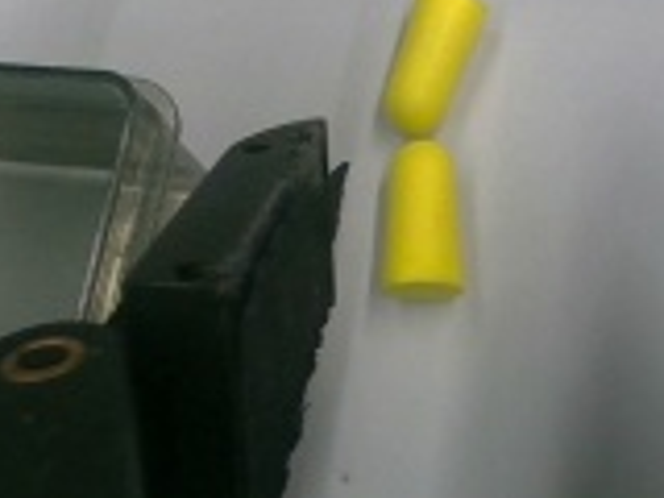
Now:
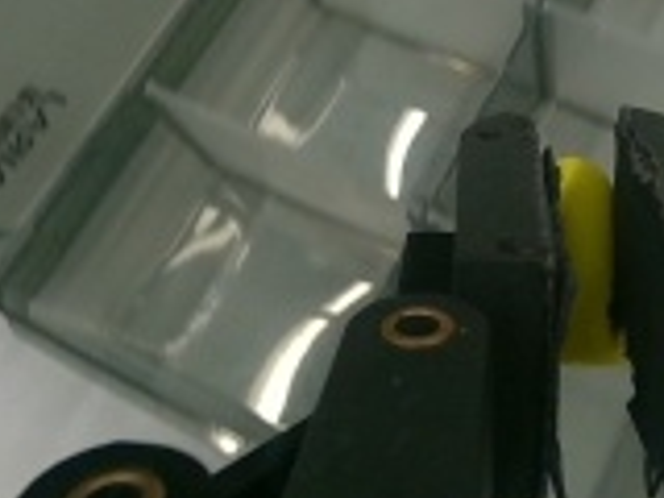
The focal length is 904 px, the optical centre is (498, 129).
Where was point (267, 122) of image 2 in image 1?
out of view
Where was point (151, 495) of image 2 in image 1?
on the gripper
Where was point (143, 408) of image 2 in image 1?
out of view
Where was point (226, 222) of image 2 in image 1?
out of view
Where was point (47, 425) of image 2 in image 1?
out of view
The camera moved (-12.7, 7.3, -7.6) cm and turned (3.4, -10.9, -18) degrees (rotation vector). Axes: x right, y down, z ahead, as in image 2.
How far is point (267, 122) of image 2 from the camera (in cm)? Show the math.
Same point in image 1: out of view, so can't triangulate
Depth ~ 21.8 cm
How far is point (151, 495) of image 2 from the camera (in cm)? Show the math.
Same point in image 1: it moves with the camera, so can't triangulate
Depth ~ 5.8 cm
